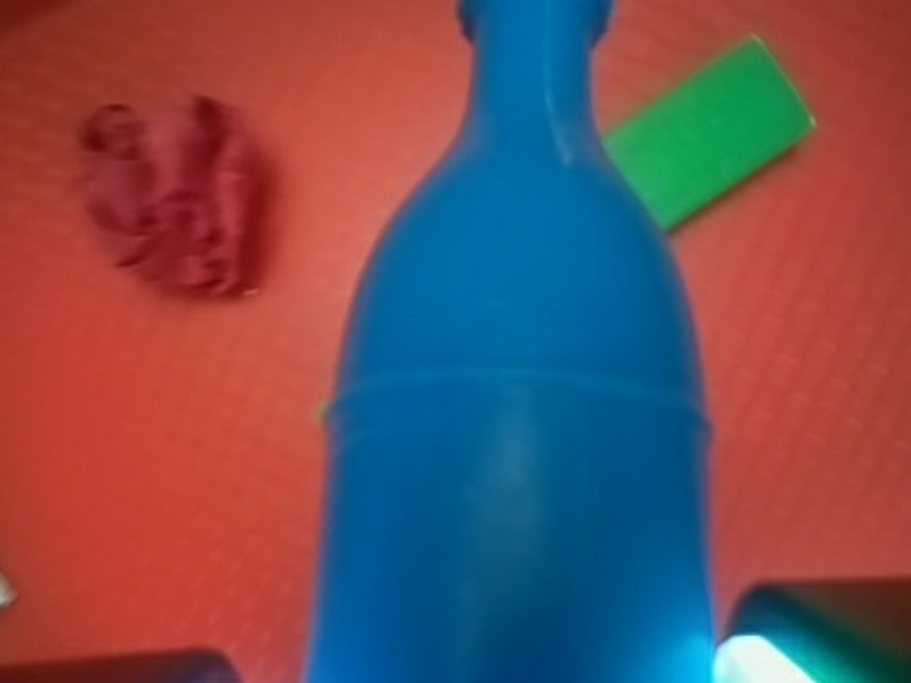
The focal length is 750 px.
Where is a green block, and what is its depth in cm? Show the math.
Location: (722, 122)
Endpoints: (677, 86), (741, 178)
Size in the image = sqrt((741 - 677)^2 + (178 - 86)^2) = 112 px
True size: about 2.9 cm
Depth = focal length * true size / size in the image = 750 * 2.9 / 112 = 19.4 cm
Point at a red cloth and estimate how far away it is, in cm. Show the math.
Location: (172, 176)
Endpoints: (170, 109), (170, 287)
Size in the image = 287 - 109 = 178 px
True size: about 4.1 cm
Depth = focal length * true size / size in the image = 750 * 4.1 / 178 = 17.3 cm
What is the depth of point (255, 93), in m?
0.194
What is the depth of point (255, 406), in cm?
20.2
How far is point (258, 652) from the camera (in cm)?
20.9
